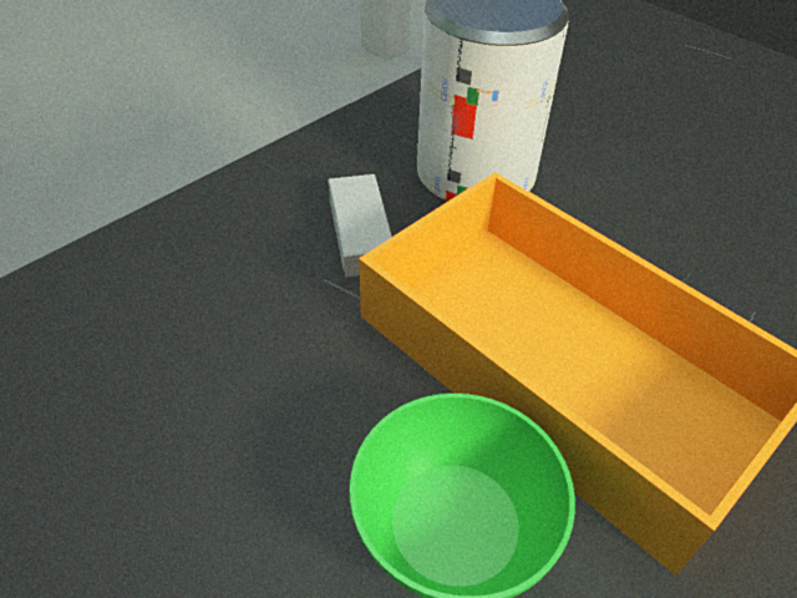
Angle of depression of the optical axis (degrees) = 47
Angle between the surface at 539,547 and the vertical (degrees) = 30
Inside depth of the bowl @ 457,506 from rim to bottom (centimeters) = 3
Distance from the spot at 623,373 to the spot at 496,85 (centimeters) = 15
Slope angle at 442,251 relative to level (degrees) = 90
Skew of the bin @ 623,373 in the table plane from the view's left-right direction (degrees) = 46
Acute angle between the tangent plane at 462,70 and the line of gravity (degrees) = 0
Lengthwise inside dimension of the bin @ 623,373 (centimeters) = 17
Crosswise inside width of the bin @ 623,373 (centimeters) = 9
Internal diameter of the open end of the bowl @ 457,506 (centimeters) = 8
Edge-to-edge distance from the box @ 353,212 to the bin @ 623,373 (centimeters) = 1
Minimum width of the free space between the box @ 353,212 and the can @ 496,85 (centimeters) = 3
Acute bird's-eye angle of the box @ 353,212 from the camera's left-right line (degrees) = 79
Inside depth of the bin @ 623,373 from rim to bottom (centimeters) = 4
